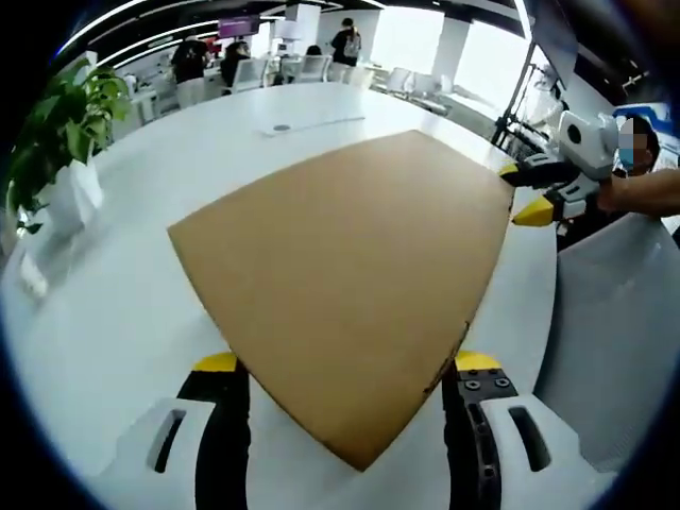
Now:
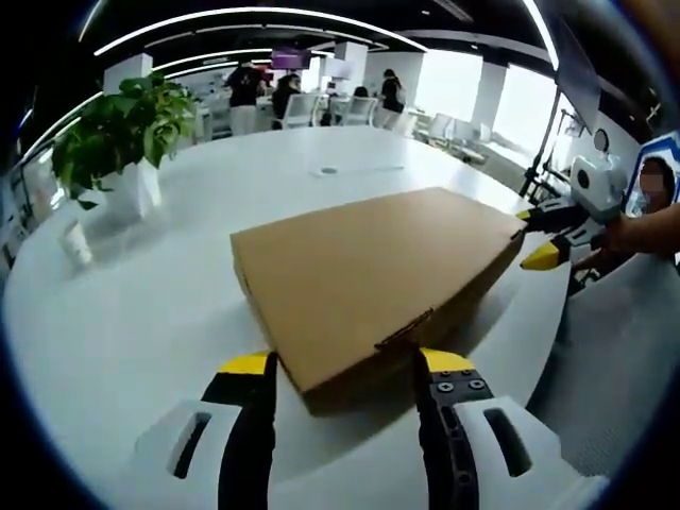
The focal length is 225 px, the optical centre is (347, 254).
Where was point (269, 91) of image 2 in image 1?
[217, 62]
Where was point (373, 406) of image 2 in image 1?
hidden
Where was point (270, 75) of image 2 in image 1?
[218, 47]
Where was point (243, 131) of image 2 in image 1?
[191, 104]
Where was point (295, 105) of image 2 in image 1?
[245, 71]
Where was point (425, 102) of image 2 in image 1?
[382, 57]
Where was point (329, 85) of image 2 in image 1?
[280, 47]
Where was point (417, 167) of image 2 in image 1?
[379, 116]
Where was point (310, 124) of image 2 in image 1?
[261, 87]
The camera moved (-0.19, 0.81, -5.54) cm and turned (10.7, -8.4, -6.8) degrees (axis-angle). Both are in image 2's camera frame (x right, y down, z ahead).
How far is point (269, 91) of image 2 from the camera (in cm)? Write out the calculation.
Match in image 1: (217, 62)
Lens distortion: too large to triangulate
Depth by eye ≈ 349.9 cm
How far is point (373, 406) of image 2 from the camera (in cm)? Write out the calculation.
Match in image 1: hidden, so can't triangulate
Depth by eye ≈ 17.0 cm
